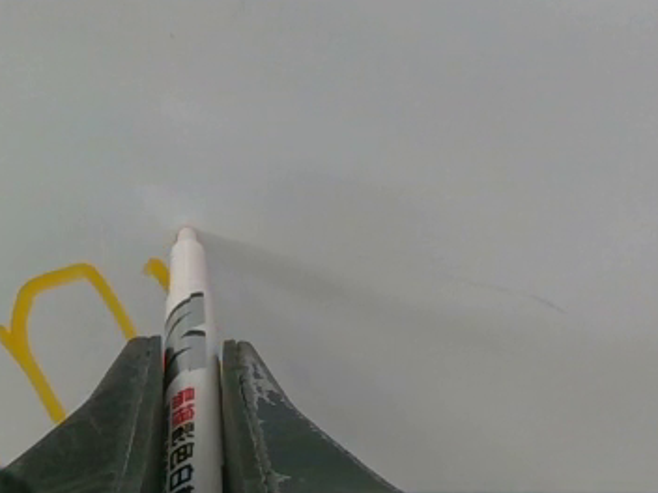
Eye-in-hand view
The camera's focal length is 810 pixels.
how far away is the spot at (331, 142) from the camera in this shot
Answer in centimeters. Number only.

18.5

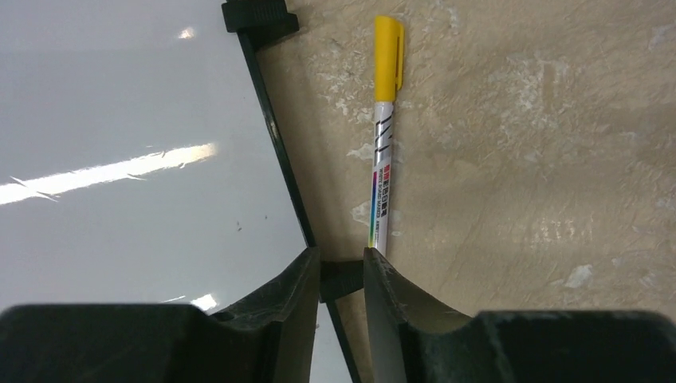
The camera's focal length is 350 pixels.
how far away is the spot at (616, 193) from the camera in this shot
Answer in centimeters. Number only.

16.8

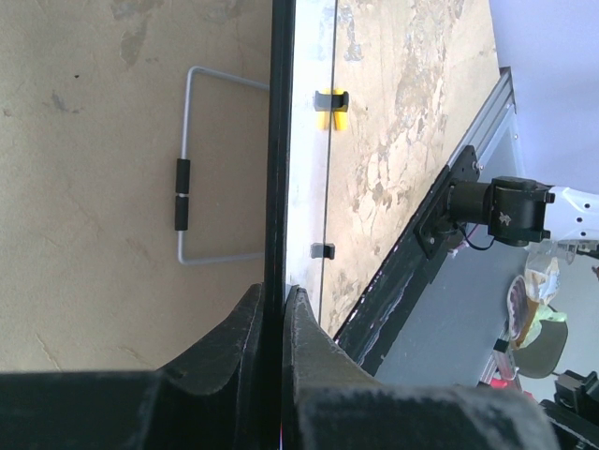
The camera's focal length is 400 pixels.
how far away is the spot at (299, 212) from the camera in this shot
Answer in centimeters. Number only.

12.8

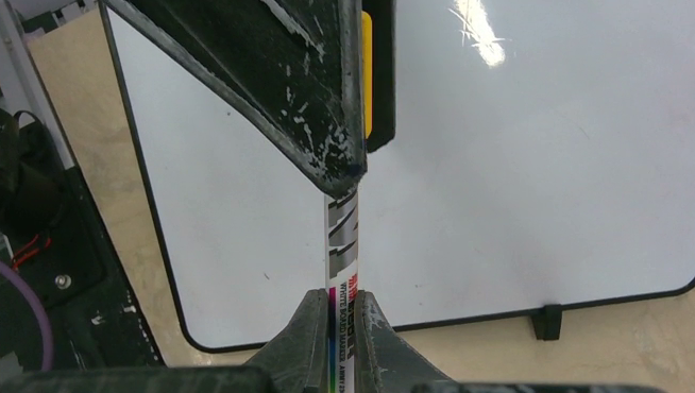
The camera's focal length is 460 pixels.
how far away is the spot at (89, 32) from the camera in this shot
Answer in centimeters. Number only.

54.5

